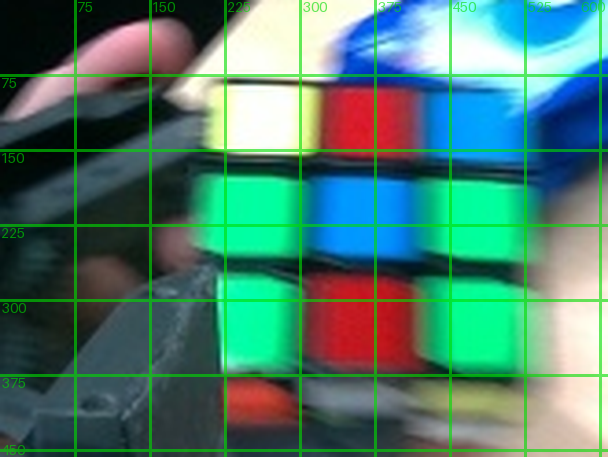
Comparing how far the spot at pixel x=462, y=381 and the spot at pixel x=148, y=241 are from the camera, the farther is the spot at pixel x=148, y=241.
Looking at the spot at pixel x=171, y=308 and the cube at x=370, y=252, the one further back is the cube at x=370, y=252.
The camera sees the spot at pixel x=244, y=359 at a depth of 13.4cm.
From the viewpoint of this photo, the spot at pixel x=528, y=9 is 27.9cm away.
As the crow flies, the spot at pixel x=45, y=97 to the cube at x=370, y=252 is 10.6cm.
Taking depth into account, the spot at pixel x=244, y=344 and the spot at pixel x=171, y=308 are 4.9cm apart.
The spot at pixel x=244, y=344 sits 13.5cm from the camera.
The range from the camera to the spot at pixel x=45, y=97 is 20.6cm.
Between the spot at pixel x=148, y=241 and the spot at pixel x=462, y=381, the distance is 9.1cm.
